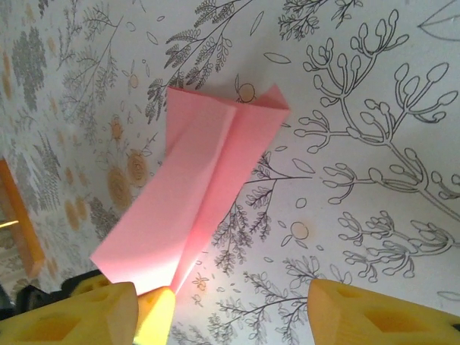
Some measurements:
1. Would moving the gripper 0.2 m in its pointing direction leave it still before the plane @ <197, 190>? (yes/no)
no
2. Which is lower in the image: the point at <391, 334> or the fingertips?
the point at <391, 334>
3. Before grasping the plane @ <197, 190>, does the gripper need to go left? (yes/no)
yes
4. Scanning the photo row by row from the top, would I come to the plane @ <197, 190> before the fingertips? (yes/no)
yes
